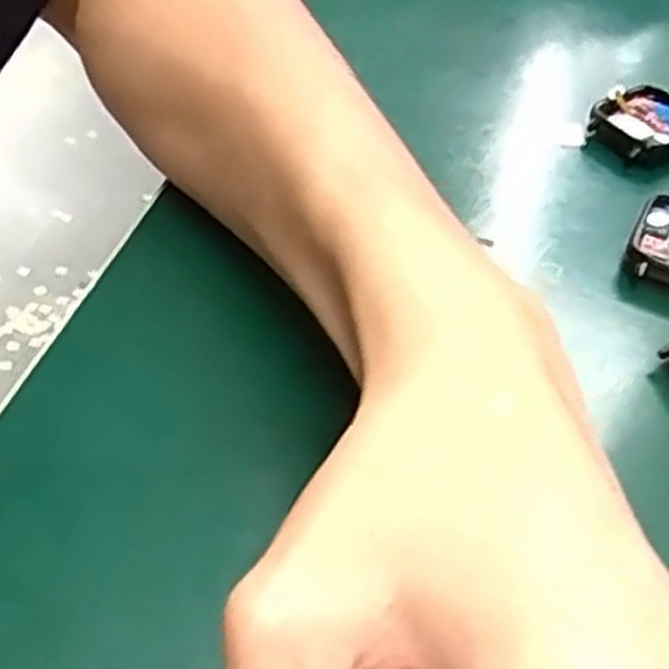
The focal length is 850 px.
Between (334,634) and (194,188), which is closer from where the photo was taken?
(334,634)

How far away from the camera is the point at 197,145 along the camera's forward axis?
0.884ft

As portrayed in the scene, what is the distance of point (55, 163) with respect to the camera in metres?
1.54

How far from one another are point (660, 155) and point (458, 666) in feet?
0.90

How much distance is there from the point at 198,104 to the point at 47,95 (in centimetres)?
145.1

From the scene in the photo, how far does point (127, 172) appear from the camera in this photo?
154.5 cm

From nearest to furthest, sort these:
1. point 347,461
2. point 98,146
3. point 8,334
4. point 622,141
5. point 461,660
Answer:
point 461,660
point 347,461
point 622,141
point 8,334
point 98,146

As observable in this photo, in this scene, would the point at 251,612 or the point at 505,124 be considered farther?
the point at 505,124

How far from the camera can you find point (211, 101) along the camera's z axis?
0.859 ft

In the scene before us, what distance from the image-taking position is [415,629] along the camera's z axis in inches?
5.51

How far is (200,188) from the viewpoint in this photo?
281mm

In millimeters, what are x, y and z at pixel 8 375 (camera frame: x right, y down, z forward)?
(-462, 62, 1223)

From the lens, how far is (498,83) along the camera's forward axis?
0.38m

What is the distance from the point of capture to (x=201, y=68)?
0.882 ft

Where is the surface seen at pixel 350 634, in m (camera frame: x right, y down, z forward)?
(0.003, 0.052, 0.143)

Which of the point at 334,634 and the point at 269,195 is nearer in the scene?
the point at 334,634

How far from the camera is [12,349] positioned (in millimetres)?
1245

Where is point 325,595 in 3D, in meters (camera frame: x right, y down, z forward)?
(-0.002, 0.046, 0.145)

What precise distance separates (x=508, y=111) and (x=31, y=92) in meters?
1.40

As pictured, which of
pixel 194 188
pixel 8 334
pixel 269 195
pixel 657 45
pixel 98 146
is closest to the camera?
pixel 269 195

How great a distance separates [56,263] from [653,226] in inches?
47.81
